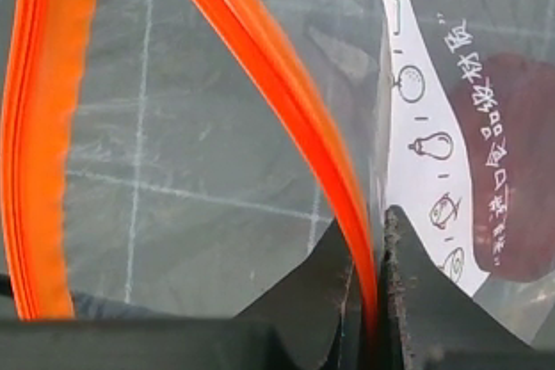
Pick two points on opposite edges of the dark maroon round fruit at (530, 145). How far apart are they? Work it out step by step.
Actual size: about 10.3 cm
Endpoints: (516, 55), (551, 271)
Apparent size = sqrt((551 - 516)^2 + (271 - 55)^2) = 219 px
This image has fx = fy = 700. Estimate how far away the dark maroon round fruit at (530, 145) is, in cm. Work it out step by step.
Distance = focal length * actual size / apparent size = 700 * 10.3 / 219 = 32.9 cm
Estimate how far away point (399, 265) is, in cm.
10.6
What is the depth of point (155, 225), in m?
0.394
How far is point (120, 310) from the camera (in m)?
0.406
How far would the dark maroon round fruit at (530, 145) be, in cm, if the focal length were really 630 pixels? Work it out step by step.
Distance = focal length * actual size / apparent size = 630 * 10.3 / 219 = 29.6 cm
